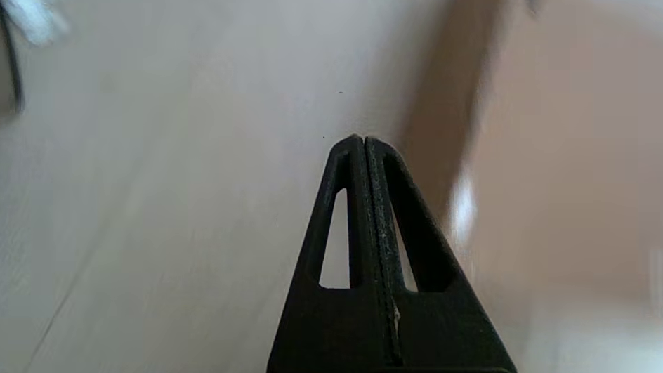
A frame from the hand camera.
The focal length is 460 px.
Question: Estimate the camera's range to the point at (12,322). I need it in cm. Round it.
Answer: The depth is 53 cm.

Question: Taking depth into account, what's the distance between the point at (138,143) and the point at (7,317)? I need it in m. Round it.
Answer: It's about 0.26 m.

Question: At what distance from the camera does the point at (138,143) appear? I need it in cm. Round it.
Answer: Close to 51 cm.

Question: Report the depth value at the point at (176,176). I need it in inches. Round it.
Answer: About 21 in from the camera.

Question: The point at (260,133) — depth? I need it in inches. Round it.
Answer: About 21 in from the camera.

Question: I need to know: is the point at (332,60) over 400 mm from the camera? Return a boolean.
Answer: True

